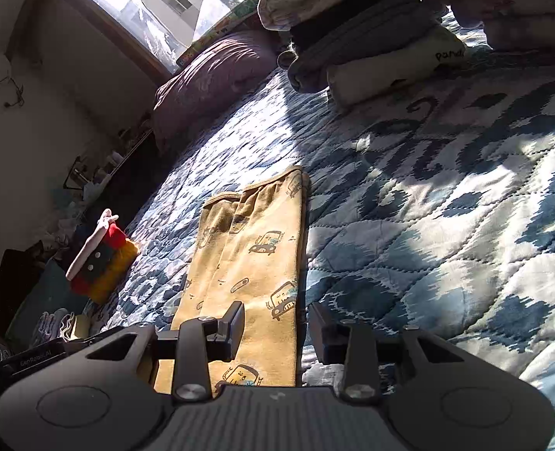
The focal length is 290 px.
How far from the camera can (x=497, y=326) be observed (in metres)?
0.104

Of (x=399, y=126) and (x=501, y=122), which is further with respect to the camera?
(x=399, y=126)

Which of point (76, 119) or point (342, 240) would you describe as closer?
point (342, 240)

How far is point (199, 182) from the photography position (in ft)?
2.100

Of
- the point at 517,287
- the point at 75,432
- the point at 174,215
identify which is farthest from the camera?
the point at 174,215

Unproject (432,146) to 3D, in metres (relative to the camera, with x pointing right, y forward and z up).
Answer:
(0.133, 0.216, 0.069)

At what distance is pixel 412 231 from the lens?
0.180 meters

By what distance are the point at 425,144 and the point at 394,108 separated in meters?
0.098

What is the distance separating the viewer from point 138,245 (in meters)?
0.682

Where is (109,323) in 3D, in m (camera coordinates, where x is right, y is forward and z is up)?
(-0.324, 0.463, -0.185)

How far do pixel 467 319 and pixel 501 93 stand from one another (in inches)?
8.76

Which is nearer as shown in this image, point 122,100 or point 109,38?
point 109,38

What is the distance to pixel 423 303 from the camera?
141 mm

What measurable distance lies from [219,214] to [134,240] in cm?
53.4

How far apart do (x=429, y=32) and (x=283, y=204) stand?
29.1cm

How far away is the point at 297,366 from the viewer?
174 mm

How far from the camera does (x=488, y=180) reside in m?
0.157

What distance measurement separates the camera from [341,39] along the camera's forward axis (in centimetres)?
32.5

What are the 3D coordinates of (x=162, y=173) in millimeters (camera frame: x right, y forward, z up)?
(-571, 1337, 264)

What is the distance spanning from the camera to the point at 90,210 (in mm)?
1359

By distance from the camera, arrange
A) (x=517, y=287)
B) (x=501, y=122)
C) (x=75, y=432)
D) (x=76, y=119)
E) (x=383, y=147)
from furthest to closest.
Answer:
(x=76, y=119), (x=383, y=147), (x=501, y=122), (x=517, y=287), (x=75, y=432)

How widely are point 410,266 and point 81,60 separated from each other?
2508mm

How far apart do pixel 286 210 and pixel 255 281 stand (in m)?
0.084
